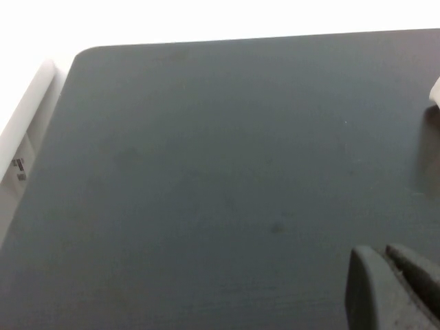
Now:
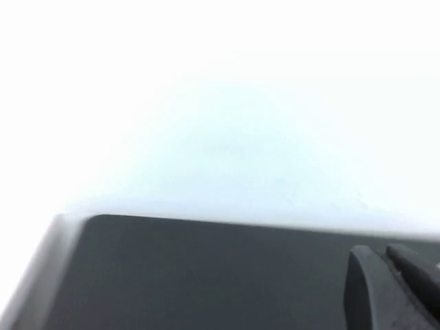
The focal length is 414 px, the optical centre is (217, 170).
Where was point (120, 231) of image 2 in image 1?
[103, 61]
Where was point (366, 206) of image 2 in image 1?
out of view
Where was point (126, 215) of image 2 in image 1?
[107, 45]
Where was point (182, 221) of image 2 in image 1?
[173, 43]
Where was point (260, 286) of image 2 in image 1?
[270, 90]
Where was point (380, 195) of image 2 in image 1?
out of view
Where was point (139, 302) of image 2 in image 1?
[134, 121]
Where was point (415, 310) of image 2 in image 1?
on the gripper
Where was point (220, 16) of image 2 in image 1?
out of view
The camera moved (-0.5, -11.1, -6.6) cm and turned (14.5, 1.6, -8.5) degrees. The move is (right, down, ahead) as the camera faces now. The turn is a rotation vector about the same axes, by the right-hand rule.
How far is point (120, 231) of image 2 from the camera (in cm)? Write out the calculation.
In image 1: (103, 61)
Lens distortion: small
With the camera's turn undone = (103, 61) rotated by (-14.5, -1.6, 8.5) degrees = (104, 152)
Parallax in y = 152 − 231 = -79 px
Pixels from centre = 152 − 170 = -18 px
Depth = (focal length × move down − pixels from centre × move ahead) / parallax = (414 × (-11.1) − (-18) × (-6.6)) / (-79) = (-4595.4 − 118.8) / (-79) = -4714.2 / (-79) = 59.7 cm
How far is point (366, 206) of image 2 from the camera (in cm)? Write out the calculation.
In image 1: out of view, so can't triangulate
Depth by eye ≈ 63.1 cm
